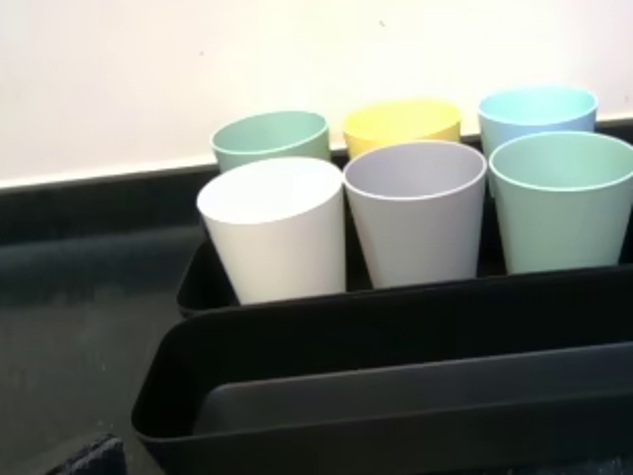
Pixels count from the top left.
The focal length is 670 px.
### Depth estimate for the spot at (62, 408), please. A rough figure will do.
approximately 38 cm

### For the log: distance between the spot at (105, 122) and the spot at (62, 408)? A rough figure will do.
approximately 26 cm

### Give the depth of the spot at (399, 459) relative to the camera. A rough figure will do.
approximately 28 cm

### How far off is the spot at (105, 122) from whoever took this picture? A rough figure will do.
approximately 56 cm

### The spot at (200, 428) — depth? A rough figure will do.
approximately 34 cm

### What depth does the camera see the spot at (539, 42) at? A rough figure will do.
approximately 50 cm

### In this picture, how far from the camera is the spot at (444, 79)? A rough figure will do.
approximately 52 cm

